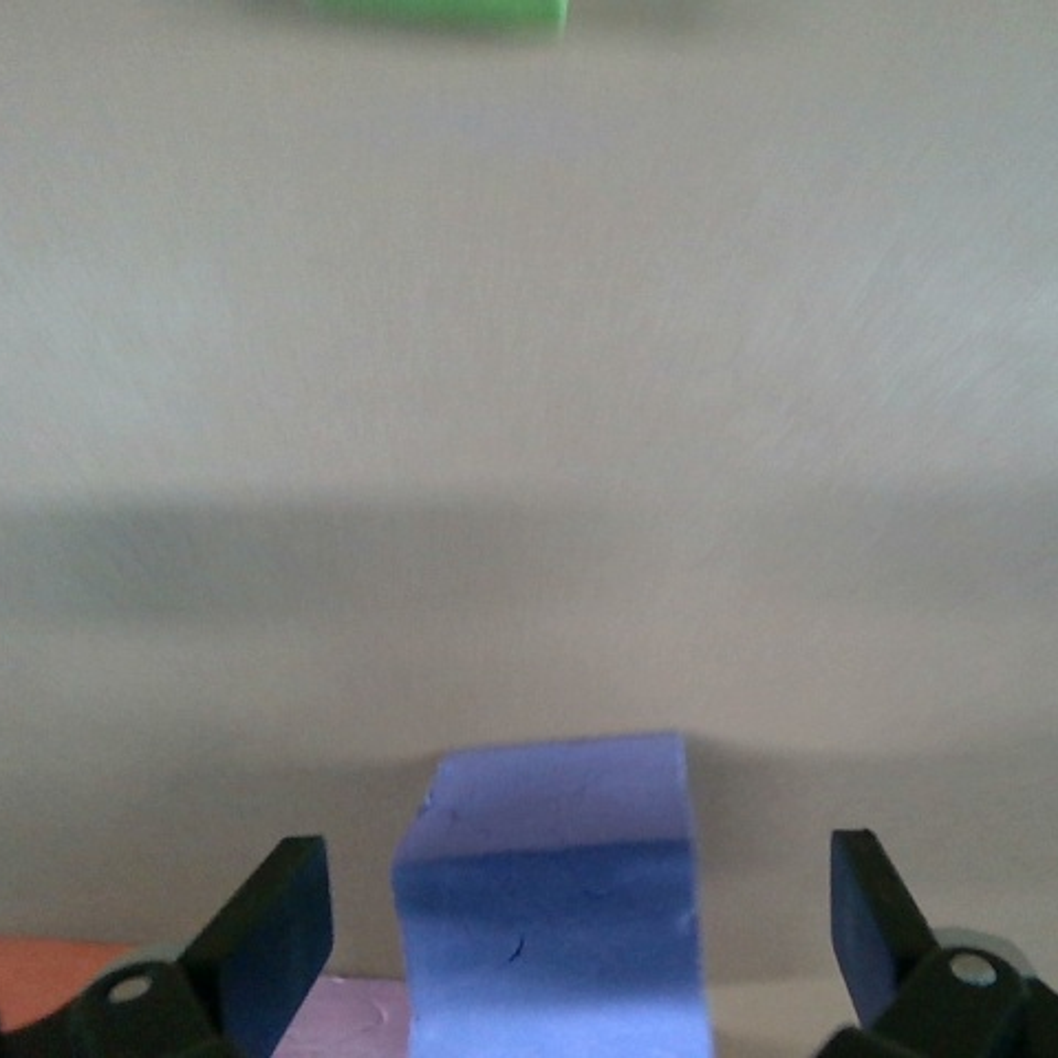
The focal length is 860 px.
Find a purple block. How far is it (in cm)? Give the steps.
Position in the image: (543, 860)
Edges: (401, 919), (695, 894)
Apparent span = √((695 - 401)² + (919 - 894)²) = 295 px
Physical span ≈ 5.5 cm
Depth = focal length · physical span / apparent span = 860 · 5.5 / 295 = 16.0 cm
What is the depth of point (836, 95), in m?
0.203
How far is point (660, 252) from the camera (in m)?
0.206
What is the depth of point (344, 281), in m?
0.205
